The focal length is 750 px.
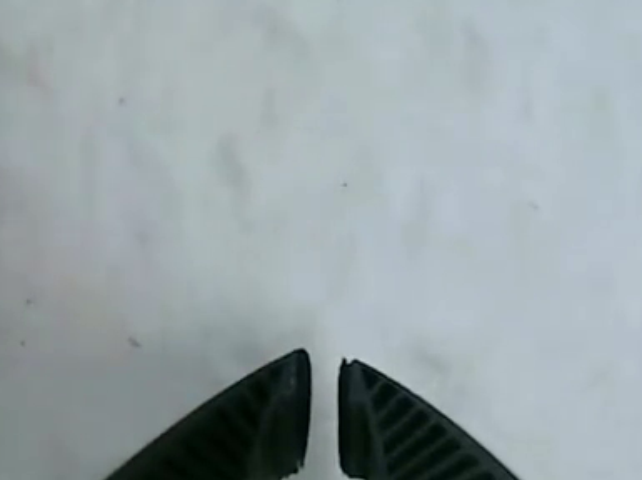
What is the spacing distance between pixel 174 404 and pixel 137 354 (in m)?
0.012

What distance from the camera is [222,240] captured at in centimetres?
14.6

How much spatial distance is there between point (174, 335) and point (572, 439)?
79 mm

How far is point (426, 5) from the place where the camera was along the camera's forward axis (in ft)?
0.483

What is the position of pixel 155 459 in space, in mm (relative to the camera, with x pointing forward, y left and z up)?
(103, 23, -30)

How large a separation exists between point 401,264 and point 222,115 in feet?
0.146

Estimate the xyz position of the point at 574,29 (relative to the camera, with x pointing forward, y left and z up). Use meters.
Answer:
(0.147, -0.049, 0.041)

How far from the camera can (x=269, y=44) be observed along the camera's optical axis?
14.8cm

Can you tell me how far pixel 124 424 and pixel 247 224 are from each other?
0.145ft

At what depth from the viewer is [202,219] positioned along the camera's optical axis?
0.147m

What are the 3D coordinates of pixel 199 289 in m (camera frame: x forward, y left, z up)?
(0.145, 0.023, -0.009)

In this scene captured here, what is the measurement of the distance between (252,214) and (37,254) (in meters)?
0.041

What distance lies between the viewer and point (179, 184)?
147mm

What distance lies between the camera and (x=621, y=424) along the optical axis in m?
0.140

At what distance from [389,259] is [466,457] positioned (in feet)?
0.169

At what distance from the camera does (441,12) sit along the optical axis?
147 mm

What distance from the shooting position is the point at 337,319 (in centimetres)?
14.3

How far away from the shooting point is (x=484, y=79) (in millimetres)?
145
